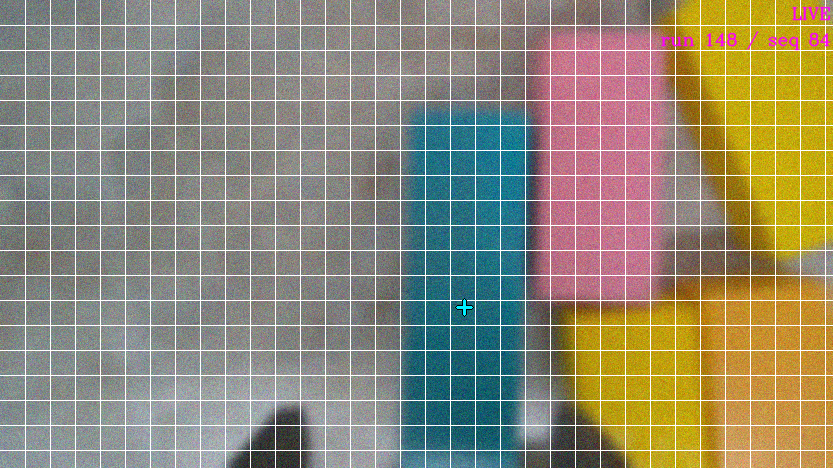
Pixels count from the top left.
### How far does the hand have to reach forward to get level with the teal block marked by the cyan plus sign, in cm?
1.9 centimetres.

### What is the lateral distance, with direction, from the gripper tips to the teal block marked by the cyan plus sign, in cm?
0.8 centimetres to the right.

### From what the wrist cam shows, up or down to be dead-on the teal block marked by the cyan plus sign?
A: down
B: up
B: up

